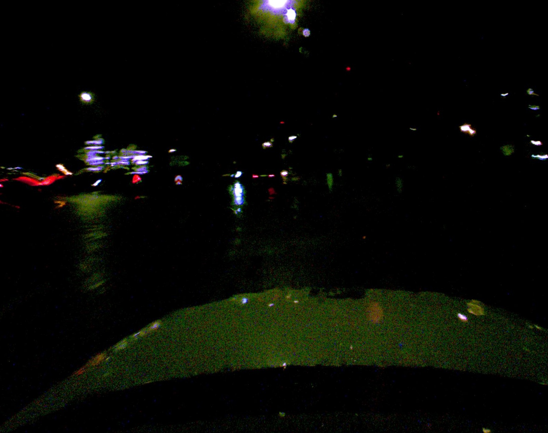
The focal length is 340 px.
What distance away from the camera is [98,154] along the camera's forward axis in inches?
1337

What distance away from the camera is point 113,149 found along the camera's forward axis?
34.3 meters

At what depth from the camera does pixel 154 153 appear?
2977cm

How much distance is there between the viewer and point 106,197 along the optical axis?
40122 mm

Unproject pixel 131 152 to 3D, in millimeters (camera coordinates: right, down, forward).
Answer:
(-13573, -6378, 34864)

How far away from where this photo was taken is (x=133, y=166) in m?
35.1

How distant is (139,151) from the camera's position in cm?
3507

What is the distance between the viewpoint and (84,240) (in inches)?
353

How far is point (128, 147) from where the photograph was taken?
1363 inches

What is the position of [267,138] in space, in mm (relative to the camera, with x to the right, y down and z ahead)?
(-531, -6304, 27336)

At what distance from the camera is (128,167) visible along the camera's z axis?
34998 mm

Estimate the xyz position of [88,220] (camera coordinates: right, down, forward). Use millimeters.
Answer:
(-6101, 2, 12754)

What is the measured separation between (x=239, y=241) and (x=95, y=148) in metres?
31.3

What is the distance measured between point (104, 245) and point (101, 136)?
97.8ft
